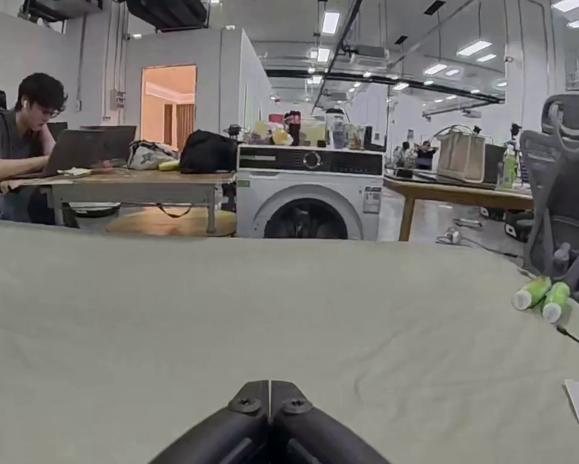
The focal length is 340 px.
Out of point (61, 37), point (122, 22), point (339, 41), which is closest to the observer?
point (61, 37)

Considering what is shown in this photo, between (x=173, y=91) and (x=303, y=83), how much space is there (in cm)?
318.9

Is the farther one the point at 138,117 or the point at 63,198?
the point at 138,117

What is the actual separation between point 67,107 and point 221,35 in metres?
3.130

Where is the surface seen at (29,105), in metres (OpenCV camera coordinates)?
(-1.162, -0.583, 1.140)

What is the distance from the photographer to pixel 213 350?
0.434 meters

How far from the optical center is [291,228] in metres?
1.390

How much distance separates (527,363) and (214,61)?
6465mm

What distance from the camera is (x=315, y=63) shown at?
24.874 feet

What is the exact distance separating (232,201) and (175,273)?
74.0 cm

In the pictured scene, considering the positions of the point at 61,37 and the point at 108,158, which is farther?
the point at 61,37

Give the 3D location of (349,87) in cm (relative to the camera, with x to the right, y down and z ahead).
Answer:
(150.9, -355.3, 774.2)

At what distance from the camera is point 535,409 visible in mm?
309

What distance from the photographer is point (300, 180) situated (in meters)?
1.300

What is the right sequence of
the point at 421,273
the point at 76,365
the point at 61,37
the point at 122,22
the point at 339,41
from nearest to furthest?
the point at 76,365 < the point at 421,273 < the point at 61,37 < the point at 122,22 < the point at 339,41

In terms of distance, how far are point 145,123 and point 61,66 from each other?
2.024 metres

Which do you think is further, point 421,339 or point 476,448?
point 421,339

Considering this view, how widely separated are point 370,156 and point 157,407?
119.0 centimetres

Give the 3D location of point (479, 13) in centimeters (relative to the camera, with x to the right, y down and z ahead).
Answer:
(419.1, -472.5, 555.7)

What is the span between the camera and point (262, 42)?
23.699ft

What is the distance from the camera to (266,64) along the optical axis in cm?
751.5

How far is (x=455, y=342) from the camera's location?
475 mm

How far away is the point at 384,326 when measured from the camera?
521 mm
